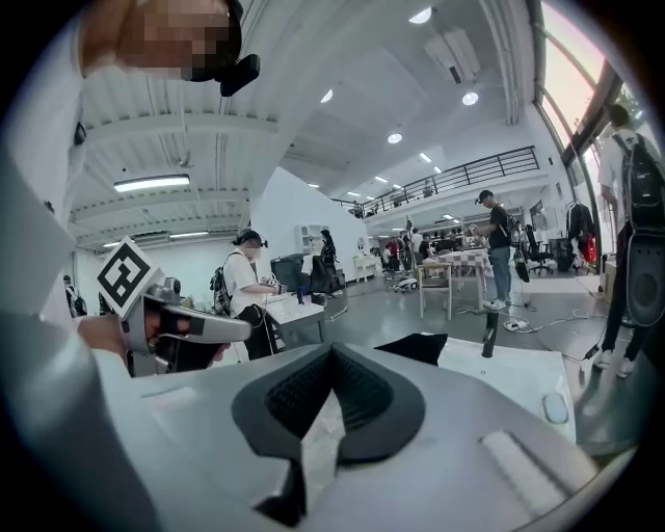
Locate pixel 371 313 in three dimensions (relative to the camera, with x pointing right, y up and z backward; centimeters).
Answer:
(60.6, -74.3, -235.4)

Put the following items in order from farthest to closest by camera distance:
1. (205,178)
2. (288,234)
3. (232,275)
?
(288,234) → (205,178) → (232,275)

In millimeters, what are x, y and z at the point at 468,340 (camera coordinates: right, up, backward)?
(1284, -708, -1132)

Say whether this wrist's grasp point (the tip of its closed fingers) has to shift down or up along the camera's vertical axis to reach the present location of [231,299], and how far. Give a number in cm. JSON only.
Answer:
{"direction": "down", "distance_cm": 24.5}

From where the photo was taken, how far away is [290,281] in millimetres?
2607

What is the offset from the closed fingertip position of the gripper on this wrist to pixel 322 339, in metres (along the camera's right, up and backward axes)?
(-0.083, -0.611, -1.231)

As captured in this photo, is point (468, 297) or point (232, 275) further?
point (468, 297)

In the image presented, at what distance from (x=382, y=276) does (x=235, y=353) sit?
4745mm

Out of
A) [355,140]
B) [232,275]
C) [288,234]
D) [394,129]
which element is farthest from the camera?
[355,140]

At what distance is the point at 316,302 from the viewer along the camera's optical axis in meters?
2.776

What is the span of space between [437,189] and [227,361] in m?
7.721

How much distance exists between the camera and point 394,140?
4.537m

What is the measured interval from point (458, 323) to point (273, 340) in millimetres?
2129

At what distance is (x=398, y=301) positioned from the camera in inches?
104.22

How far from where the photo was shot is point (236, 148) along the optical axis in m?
1.635

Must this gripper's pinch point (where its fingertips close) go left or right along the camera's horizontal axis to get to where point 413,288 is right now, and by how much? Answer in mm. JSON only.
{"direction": "right", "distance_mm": 1741}

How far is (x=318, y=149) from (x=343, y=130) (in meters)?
1.335

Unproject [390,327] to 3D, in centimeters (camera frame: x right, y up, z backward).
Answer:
(70.6, -76.3, -179.1)

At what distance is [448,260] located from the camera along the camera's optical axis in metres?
1.727

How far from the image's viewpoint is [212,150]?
1505 mm

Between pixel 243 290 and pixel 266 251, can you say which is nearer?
pixel 243 290

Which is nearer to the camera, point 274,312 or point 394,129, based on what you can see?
point 274,312

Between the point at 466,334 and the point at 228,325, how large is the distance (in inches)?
75.55

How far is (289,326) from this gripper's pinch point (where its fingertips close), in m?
1.180

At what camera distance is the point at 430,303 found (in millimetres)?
2227

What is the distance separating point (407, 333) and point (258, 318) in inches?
61.83

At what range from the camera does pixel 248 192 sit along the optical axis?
9.112 feet
